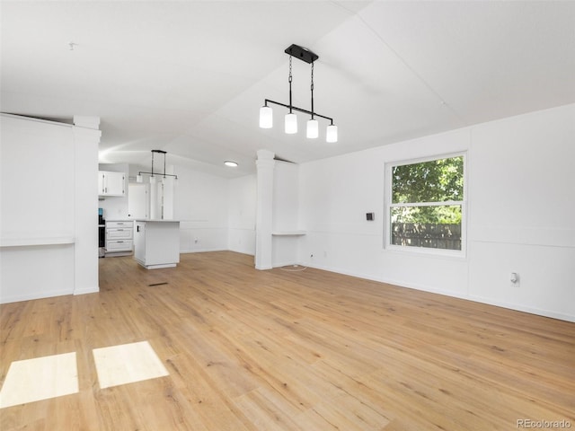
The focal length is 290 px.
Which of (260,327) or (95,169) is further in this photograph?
(95,169)

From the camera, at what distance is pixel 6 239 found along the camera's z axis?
3586mm

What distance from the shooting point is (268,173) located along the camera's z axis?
20.0 feet

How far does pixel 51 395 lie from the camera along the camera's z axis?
1.76 meters

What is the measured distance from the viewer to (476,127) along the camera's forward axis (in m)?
3.79

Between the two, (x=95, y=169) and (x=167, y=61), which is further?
(x=95, y=169)

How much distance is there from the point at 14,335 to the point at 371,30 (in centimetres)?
418

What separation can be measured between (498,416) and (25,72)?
4677mm

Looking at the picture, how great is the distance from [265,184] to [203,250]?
4.10 meters

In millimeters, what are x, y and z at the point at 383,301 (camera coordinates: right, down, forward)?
(1251, 1122, 3818)

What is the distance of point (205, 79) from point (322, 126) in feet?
6.10

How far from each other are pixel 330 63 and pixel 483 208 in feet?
8.65

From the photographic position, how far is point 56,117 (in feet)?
13.1

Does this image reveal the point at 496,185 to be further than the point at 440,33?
Yes

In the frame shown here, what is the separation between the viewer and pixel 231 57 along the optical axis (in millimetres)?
2938

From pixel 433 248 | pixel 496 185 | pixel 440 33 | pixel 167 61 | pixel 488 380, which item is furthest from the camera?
pixel 433 248

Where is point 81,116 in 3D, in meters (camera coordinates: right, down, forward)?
(-2.84, -1.37, 4.02)

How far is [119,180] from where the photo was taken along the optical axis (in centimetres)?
775

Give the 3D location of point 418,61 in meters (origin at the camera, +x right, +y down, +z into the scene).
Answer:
(1.25, -1.48, 2.80)

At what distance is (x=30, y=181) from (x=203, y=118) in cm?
252

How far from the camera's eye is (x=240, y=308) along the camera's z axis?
11.5ft

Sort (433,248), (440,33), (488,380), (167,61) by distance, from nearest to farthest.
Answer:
(488,380) < (440,33) < (167,61) < (433,248)

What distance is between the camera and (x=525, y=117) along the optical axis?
3.39m
